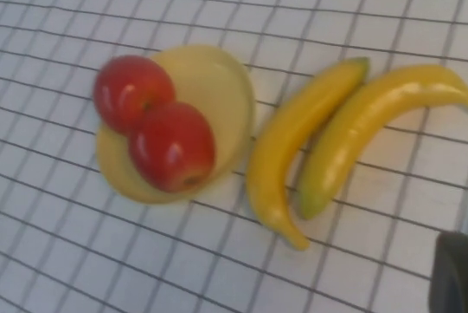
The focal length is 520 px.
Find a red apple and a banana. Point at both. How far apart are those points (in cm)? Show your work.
Red apple: at (171, 144), depth ≈ 47.2 cm
Banana: at (295, 120), depth ≈ 45.9 cm
Gap in the image plane ≈ 11.2 cm
Depth gap = 47.2 - 45.9 = 1.3 cm
Distance = √(gap in the image plane² + depth gap²) = √(11.2² + 1.3²) = 11.3 cm
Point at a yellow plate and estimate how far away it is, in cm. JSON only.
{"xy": [210, 81], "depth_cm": 57.1}
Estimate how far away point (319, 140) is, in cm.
45.7
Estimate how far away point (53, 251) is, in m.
0.559
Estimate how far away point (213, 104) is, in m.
0.558
